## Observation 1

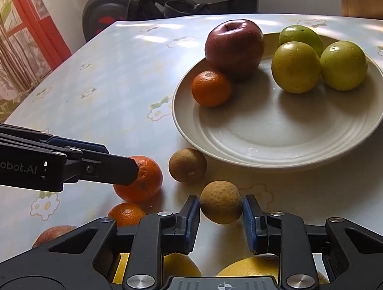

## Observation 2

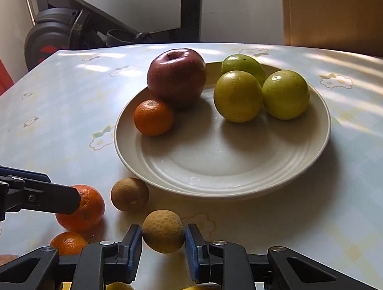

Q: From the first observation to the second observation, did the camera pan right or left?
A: right
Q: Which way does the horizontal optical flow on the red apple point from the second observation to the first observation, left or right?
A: right
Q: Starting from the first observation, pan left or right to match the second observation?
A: right
